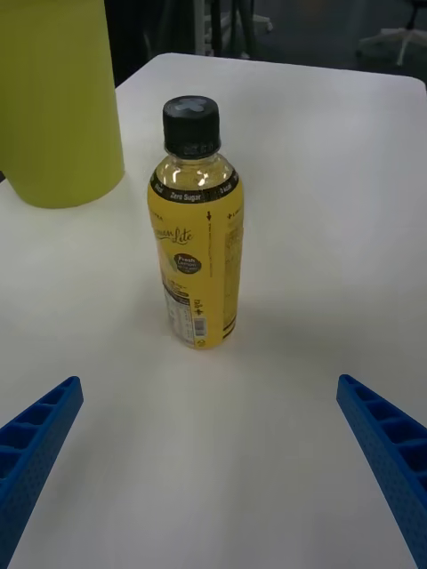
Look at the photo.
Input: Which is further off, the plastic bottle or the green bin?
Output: The green bin
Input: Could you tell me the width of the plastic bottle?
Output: 5.9 cm
